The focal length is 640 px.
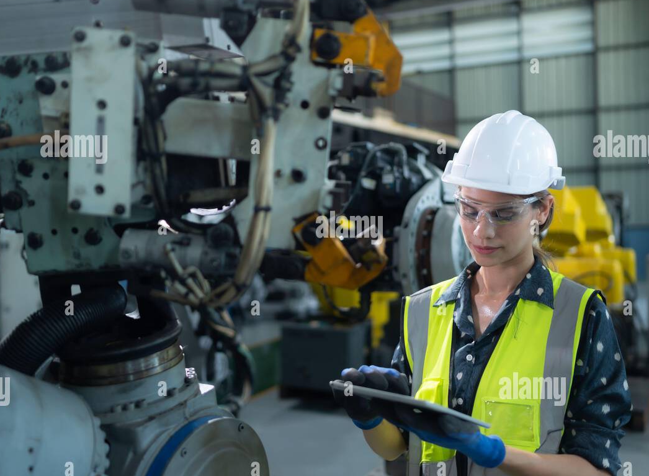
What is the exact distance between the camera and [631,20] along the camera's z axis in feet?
45.0

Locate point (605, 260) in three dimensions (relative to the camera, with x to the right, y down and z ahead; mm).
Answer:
(2635, 209, 5894)

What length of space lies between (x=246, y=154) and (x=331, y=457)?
11.1ft

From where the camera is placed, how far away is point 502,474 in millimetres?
1319

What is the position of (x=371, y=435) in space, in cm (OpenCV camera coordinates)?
(11, 45, 145)

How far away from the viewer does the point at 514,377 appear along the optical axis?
130 centimetres

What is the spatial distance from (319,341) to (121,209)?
4.17 meters

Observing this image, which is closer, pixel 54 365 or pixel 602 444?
pixel 602 444

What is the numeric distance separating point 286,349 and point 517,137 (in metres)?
4.42

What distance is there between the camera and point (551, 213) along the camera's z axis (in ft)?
4.72

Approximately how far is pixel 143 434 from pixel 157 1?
102 centimetres

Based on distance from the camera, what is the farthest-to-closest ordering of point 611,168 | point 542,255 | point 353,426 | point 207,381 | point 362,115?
point 611,168 → point 362,115 → point 353,426 → point 207,381 → point 542,255

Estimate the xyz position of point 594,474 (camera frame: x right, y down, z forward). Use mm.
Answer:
(530, 464, 1224)

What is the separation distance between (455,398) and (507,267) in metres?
0.31

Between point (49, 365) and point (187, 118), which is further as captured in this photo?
point (49, 365)

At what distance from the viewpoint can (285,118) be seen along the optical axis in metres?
1.49

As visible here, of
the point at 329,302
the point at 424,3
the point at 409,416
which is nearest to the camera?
the point at 409,416

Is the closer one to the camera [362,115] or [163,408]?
[163,408]

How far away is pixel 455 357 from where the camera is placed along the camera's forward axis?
4.59 feet

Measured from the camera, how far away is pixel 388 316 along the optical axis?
655 cm

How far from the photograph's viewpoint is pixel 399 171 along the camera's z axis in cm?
315

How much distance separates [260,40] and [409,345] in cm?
80

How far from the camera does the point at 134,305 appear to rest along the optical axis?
2100 millimetres
